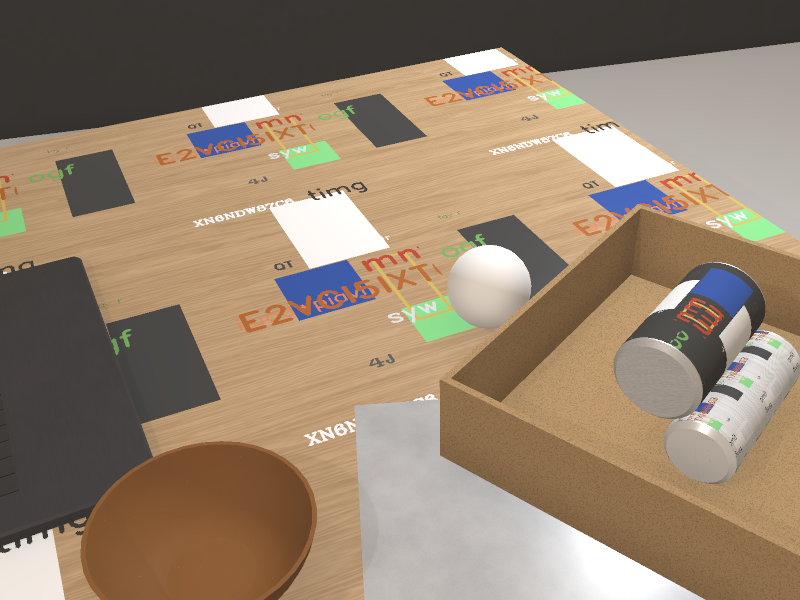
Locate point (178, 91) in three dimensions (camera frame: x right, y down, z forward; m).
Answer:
(-0.685, -0.645, 2.823)

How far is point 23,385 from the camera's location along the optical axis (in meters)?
0.743

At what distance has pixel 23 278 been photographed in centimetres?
86.9

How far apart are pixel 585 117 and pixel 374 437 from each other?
61.5cm

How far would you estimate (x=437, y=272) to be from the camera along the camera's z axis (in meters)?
0.879

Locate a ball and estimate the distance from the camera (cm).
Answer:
(488, 286), 75.8 cm

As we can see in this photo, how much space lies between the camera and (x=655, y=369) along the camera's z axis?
62.5 cm

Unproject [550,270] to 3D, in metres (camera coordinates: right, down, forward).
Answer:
(0.144, -0.028, 0.876)

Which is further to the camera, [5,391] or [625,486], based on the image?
[5,391]

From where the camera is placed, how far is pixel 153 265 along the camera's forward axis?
90.3cm

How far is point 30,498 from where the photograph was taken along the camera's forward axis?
0.644 meters

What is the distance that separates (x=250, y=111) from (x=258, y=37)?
170.3 cm

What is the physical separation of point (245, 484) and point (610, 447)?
268 mm

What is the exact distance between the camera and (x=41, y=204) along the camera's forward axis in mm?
1009

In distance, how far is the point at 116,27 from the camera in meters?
2.672

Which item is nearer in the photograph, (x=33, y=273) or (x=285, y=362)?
(x=285, y=362)

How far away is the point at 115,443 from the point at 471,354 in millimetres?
275

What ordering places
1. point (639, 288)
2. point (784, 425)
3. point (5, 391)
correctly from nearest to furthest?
point (784, 425) → point (5, 391) → point (639, 288)
